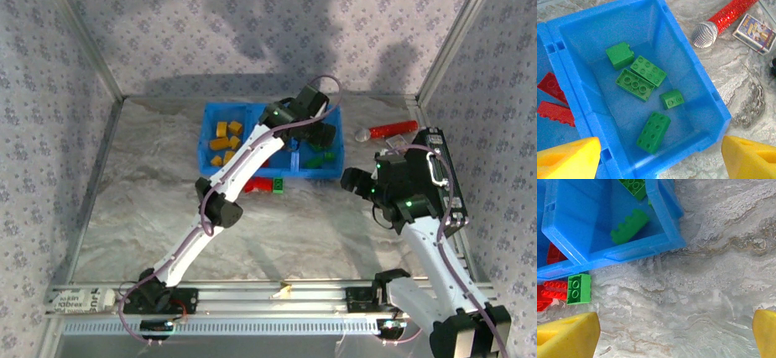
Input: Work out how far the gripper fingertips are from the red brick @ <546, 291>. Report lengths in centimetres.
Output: 33.3 cm
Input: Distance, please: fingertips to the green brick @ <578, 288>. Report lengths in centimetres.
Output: 27.2 cm
